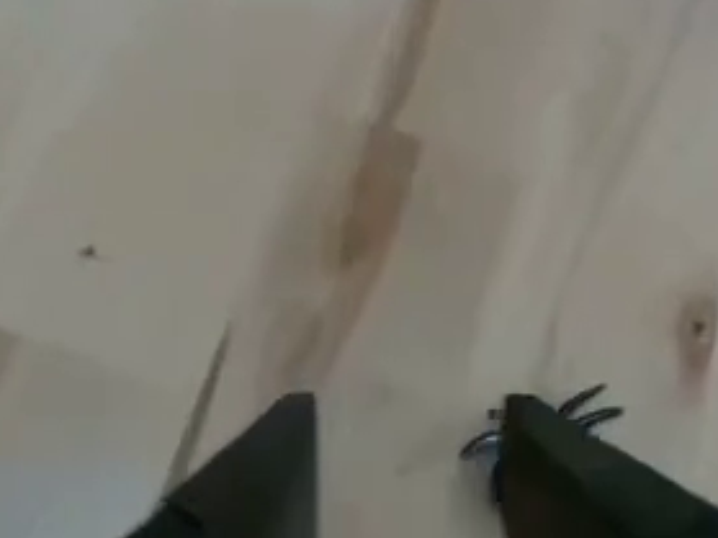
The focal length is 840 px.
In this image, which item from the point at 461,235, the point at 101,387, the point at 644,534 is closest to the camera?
the point at 644,534

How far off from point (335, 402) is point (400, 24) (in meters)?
0.08

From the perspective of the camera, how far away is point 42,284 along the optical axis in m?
0.15

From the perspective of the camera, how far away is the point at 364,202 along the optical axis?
0.16 meters

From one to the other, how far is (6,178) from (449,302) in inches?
3.35

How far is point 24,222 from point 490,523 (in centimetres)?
9.8

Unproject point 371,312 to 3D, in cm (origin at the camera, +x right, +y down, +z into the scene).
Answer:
(0.2, 0.8, 15.3)

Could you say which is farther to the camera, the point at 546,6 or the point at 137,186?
the point at 546,6

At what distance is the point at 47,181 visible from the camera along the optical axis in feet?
0.51

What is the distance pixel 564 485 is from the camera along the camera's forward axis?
8.2 cm

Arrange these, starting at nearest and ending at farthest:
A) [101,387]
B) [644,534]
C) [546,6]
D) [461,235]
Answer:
[644,534]
[101,387]
[461,235]
[546,6]

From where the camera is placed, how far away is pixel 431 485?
14.2cm

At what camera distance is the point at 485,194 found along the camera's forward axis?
16.6 cm

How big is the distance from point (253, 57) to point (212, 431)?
0.08 metres

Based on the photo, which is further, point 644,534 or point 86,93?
point 86,93

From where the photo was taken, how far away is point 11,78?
16.2 centimetres

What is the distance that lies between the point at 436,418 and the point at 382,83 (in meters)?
0.07

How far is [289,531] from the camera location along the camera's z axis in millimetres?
75

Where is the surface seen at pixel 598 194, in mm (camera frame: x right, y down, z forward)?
(48, -15, 169)

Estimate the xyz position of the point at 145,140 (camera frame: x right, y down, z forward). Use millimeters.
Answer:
(-41, -25, 160)

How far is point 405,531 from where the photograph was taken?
13.9 cm

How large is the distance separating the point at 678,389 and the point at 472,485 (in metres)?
0.04

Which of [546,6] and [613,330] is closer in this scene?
[613,330]
